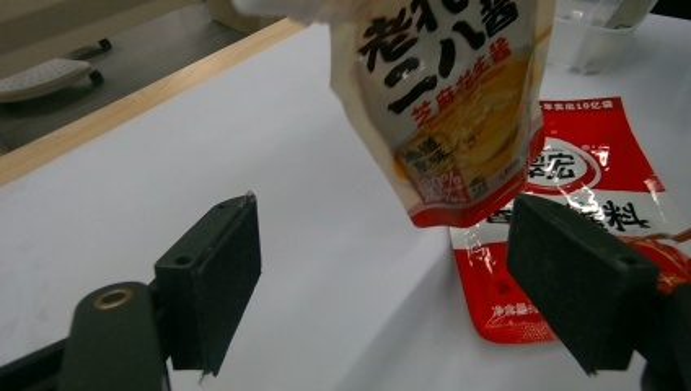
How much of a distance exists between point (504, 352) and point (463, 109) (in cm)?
14.4

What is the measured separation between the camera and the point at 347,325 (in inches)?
8.39

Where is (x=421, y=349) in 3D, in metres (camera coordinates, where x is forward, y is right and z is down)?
(0.201, 0.043, 0.088)

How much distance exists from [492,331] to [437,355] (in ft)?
0.113

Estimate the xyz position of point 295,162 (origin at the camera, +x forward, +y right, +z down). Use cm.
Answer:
(30.7, -4.4, -2.9)

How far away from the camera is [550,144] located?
0.293 m

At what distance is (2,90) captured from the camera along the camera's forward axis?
4.491 ft

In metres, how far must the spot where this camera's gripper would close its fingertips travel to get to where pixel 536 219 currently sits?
0.046

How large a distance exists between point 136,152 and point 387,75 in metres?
0.302

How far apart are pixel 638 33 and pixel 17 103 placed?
207.7 centimetres

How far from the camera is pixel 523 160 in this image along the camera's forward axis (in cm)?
15.5

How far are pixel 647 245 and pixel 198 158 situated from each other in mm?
340

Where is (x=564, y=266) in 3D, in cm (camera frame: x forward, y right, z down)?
(7.6, 4.7, 1.5)

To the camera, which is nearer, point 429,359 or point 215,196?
point 429,359

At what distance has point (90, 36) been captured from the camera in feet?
3.759

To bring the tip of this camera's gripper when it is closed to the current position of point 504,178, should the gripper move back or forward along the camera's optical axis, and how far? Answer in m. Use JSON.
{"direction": "forward", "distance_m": 0.044}

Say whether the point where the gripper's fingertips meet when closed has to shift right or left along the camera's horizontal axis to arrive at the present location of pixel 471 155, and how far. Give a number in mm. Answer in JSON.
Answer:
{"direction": "right", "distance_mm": 42}

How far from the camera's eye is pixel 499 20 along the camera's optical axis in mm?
115

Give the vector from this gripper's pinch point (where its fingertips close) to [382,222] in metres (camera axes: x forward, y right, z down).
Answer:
(0.147, 0.017, 0.012)

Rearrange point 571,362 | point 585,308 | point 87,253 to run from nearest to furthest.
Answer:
point 585,308 < point 571,362 < point 87,253

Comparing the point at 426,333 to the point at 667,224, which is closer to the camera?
the point at 426,333

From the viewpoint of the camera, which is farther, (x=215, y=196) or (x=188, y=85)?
(x=188, y=85)

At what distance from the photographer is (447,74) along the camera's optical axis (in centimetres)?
12.1

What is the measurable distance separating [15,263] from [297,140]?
0.764 ft

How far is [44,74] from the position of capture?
143.1 cm

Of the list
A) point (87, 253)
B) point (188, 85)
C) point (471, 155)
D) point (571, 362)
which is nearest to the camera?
point (471, 155)

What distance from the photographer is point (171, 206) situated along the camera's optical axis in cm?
28.5
